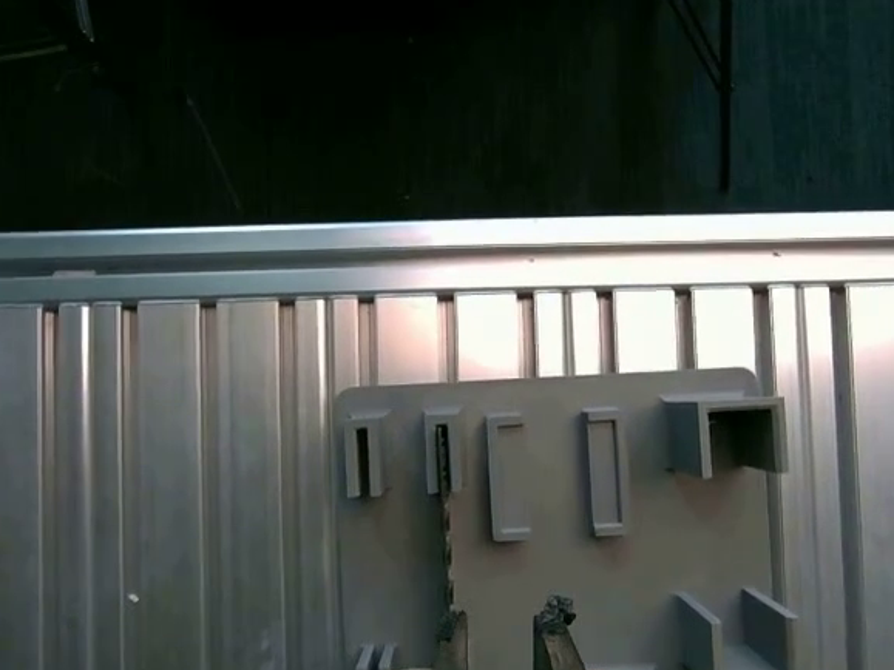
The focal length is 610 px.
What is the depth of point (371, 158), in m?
1.12
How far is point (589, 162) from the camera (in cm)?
112.6
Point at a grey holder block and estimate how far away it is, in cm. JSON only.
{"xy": [700, 431], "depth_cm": 26.0}
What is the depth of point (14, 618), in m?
0.30
